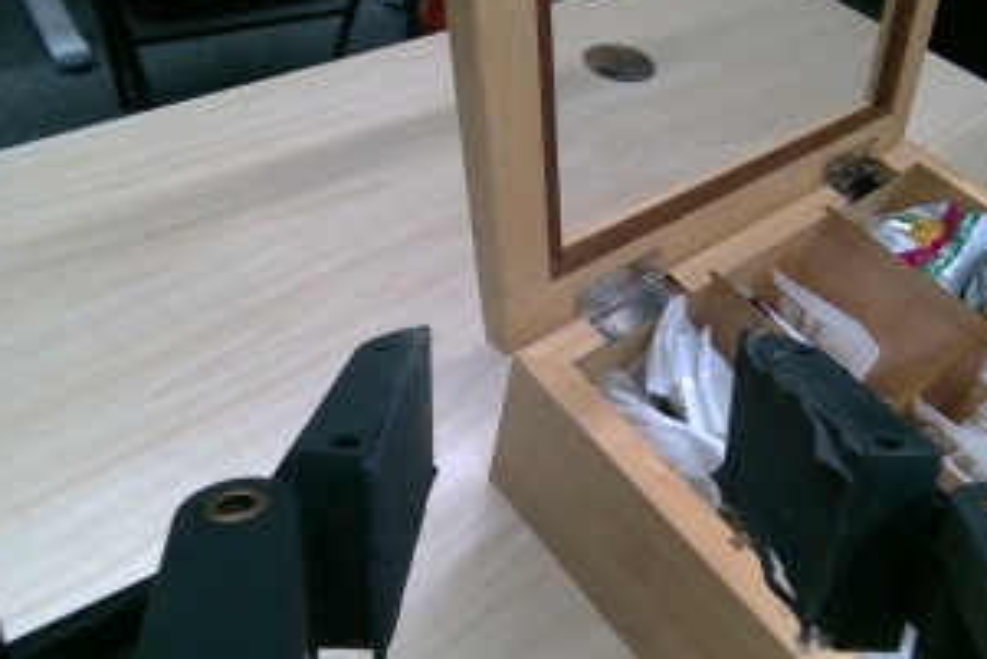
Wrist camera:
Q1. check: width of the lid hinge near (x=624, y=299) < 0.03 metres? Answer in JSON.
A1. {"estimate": true}

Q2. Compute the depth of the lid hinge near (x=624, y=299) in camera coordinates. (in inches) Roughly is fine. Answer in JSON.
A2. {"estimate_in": 9}

